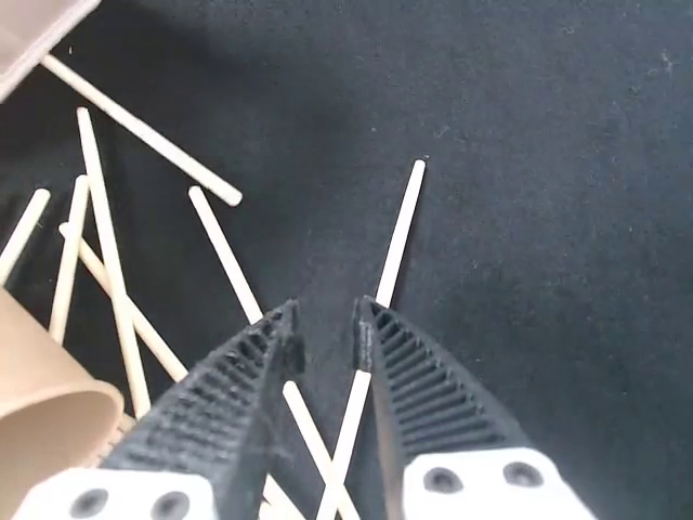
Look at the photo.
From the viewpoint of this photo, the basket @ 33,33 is 0.240 m away.
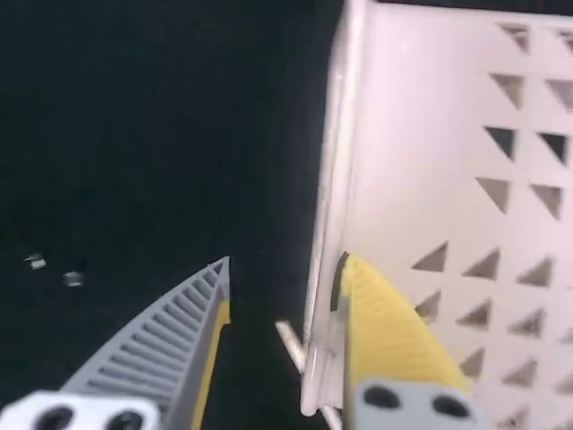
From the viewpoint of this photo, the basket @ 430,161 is 0.131 m away.
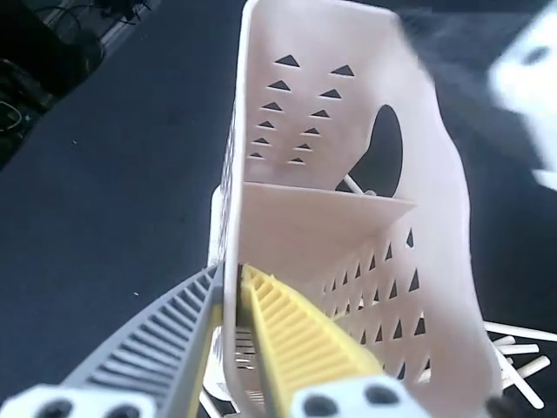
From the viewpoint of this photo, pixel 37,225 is 0.363 m away.
